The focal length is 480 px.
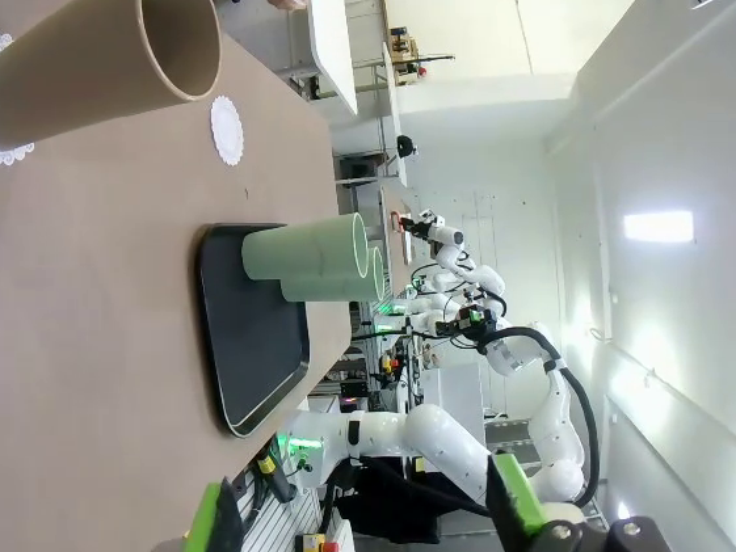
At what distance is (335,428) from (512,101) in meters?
3.758

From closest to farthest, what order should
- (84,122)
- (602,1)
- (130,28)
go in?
(130,28), (84,122), (602,1)

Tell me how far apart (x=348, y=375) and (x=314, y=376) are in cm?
189.2

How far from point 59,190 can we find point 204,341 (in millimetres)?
249

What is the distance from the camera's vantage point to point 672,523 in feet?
8.855

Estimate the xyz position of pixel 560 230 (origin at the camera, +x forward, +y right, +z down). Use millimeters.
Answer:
(5028, 2159, -528)

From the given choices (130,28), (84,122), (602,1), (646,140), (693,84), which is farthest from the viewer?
(602,1)

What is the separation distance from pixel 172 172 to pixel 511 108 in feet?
13.752

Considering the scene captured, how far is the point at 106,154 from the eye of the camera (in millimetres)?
362

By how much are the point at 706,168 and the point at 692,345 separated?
122.7 centimetres

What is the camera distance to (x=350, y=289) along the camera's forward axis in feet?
2.375

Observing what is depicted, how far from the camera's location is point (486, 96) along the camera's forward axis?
13.060ft

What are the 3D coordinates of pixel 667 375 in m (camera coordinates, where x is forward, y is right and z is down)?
(3.081, 2.288, 0.741)

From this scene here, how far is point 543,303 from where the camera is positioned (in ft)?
16.801

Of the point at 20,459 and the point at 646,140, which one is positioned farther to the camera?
the point at 646,140

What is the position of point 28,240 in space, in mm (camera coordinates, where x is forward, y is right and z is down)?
(271, -236, -27)

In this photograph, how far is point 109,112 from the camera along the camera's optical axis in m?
0.216

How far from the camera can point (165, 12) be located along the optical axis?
0.237 m

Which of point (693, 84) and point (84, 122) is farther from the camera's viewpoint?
point (693, 84)

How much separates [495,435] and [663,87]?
4.400m

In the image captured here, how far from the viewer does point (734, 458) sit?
217.0 centimetres

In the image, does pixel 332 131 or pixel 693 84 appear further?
pixel 332 131

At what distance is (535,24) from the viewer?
13.495 ft
